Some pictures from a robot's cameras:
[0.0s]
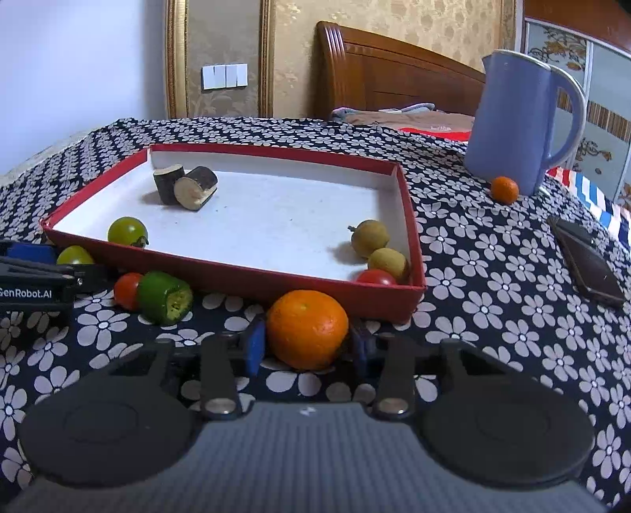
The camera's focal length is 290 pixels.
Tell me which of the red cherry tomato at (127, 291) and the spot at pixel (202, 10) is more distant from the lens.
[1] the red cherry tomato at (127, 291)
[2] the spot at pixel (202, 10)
[2] the spot at pixel (202, 10)
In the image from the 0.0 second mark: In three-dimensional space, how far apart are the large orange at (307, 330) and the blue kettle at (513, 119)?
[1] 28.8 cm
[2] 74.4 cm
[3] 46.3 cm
[3] 46.3 cm
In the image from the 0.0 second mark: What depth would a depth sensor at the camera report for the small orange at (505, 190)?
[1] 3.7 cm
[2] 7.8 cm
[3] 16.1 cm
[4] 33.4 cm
[4] 33.4 cm
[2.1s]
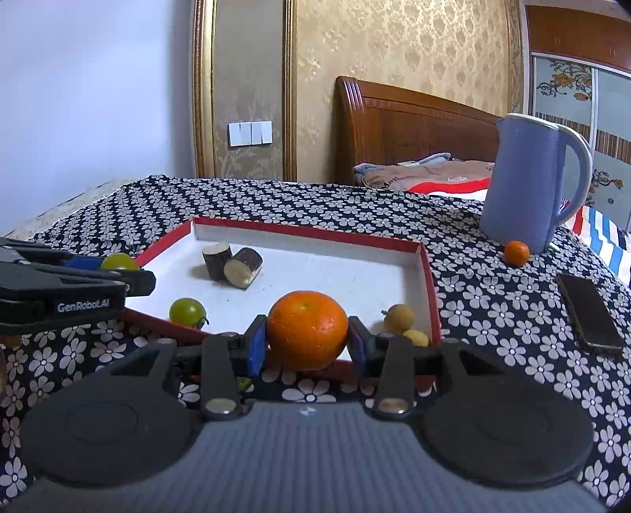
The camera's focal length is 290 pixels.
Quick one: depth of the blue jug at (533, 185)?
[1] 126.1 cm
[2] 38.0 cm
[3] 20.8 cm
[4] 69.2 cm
[2] 38.0 cm
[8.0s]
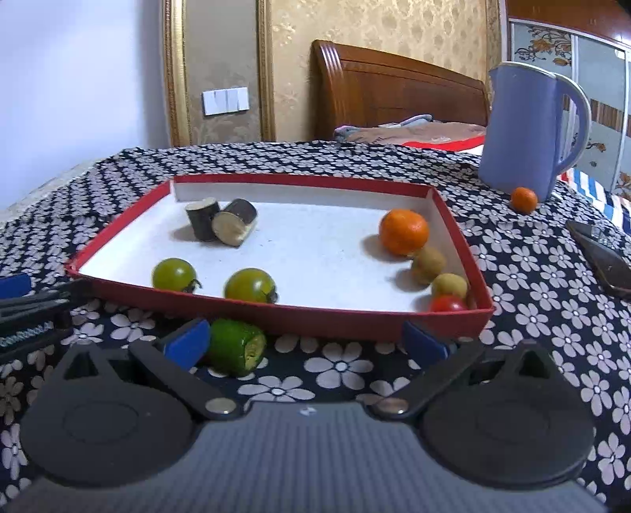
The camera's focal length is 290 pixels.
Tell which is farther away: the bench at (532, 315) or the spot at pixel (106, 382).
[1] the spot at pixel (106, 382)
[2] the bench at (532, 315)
[2] the bench at (532, 315)
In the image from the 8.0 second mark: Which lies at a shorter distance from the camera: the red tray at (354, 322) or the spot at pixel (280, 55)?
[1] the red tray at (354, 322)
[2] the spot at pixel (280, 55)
[1] the red tray at (354, 322)
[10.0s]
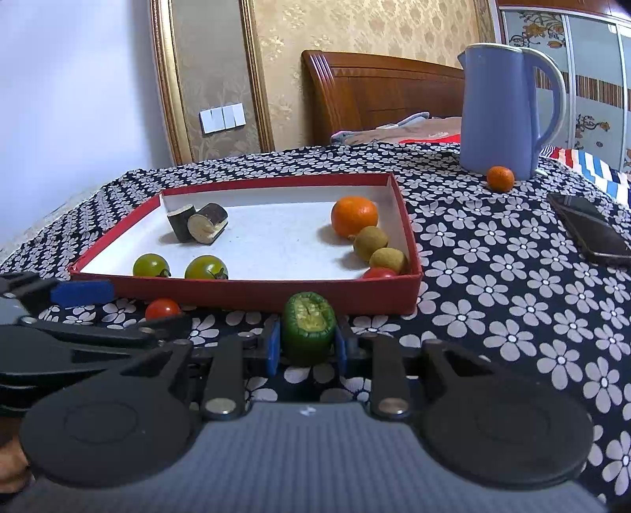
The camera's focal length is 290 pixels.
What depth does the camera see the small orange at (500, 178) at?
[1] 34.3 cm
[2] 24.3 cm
[1] 34.3 cm
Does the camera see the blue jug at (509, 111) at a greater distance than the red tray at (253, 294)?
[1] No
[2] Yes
[2] Yes
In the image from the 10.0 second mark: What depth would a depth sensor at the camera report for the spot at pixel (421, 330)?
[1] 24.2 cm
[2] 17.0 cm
[2] 17.0 cm
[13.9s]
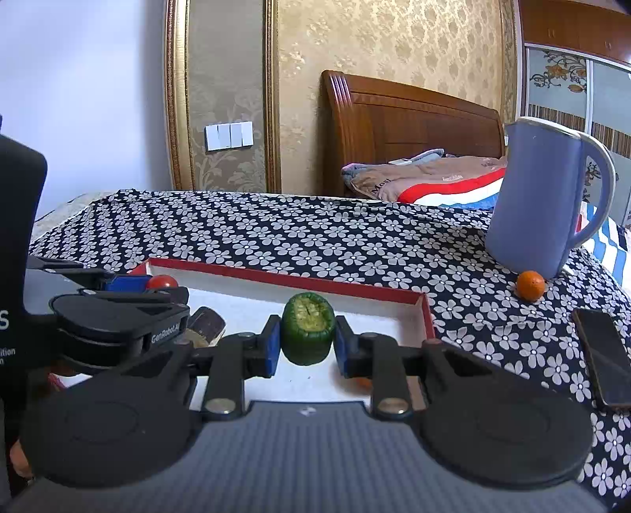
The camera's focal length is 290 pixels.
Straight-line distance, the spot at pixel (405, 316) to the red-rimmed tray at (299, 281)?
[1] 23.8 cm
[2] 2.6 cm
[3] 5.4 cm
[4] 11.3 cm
[4] 11.3 cm
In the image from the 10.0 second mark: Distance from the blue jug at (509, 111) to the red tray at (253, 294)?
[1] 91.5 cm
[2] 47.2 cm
[2] 47.2 cm
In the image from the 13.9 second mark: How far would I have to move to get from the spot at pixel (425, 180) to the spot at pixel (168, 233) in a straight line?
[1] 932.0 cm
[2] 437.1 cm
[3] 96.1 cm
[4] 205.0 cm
[3] 96.1 cm
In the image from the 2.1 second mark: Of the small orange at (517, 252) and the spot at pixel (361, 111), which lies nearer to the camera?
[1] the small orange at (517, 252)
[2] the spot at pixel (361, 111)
[1] the small orange at (517, 252)
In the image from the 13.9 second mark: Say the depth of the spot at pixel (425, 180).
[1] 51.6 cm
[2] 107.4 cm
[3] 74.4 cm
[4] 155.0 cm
[2] 107.4 cm
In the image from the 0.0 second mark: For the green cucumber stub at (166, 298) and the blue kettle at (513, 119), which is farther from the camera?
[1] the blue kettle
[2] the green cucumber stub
[1] the blue kettle
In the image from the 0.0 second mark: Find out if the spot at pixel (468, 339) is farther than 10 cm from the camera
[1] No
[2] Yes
[2] Yes
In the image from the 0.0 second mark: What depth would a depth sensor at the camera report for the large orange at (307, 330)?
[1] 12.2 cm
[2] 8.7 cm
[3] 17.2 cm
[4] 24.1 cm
[1] 12.2 cm
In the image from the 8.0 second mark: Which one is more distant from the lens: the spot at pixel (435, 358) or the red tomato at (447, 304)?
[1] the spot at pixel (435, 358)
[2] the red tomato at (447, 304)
[2] the red tomato at (447, 304)
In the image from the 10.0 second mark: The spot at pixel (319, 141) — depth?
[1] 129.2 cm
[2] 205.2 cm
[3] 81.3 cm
[1] 129.2 cm
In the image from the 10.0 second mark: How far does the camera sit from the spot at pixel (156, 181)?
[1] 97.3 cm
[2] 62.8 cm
[2] 62.8 cm
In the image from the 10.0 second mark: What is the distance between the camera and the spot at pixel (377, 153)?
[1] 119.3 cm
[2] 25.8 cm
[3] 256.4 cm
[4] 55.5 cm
[4] 55.5 cm
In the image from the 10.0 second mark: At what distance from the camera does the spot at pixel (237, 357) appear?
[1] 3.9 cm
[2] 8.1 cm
[2] 8.1 cm
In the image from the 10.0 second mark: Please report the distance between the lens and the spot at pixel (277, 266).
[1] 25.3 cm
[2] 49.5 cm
[1] 25.3 cm
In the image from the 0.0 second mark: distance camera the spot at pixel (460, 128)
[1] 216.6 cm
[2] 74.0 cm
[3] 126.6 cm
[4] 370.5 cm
[3] 126.6 cm
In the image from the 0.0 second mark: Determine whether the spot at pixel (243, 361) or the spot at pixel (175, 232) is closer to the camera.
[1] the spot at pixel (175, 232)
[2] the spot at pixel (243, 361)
[2] the spot at pixel (243, 361)
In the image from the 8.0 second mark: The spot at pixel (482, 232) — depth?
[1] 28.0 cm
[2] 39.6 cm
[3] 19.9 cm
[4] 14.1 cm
[1] 28.0 cm
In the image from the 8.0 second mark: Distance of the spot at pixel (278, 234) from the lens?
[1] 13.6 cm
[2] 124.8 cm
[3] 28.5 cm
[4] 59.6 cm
[3] 28.5 cm
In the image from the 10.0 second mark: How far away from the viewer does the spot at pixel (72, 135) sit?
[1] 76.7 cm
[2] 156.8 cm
[1] 76.7 cm
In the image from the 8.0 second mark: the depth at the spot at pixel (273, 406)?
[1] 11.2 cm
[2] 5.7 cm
[2] 5.7 cm
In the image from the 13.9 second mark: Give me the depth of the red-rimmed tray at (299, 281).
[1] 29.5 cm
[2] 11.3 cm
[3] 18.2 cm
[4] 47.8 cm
[1] 29.5 cm
